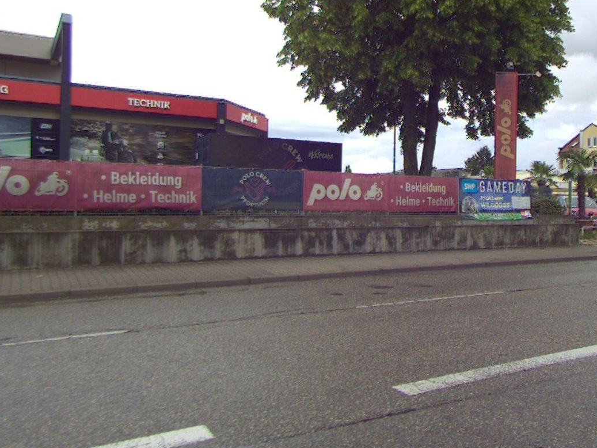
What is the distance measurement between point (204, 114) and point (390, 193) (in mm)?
16684

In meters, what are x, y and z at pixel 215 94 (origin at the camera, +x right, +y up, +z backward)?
(-4.23, 6.44, -29.63)

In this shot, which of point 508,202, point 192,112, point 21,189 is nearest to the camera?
point 21,189

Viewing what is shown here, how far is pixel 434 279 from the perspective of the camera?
1033 cm

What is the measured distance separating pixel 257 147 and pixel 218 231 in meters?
11.5

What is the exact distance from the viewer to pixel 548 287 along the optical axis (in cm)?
917

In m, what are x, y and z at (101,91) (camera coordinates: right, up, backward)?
(-9.11, 5.97, -27.19)

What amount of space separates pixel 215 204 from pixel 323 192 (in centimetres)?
278

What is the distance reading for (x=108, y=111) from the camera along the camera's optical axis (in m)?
27.8

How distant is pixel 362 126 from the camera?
2544 cm

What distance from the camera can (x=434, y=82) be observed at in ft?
72.3

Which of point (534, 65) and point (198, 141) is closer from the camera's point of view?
point (534, 65)

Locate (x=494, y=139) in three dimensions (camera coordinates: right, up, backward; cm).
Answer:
(666, 274, -1853)

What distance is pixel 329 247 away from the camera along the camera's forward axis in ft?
46.3

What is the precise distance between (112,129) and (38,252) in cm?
1775

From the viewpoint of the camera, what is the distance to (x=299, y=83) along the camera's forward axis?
72.4ft

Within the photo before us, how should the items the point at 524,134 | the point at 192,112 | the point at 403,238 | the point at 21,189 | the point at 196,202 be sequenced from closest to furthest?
the point at 21,189 → the point at 196,202 → the point at 403,238 → the point at 524,134 → the point at 192,112

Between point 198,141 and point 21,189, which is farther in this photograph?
point 198,141

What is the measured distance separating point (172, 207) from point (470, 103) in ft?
54.7

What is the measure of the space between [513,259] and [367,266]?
4233 mm

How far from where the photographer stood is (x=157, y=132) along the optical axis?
28.8 meters

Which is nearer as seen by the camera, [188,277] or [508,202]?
[188,277]

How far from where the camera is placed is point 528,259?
13834mm
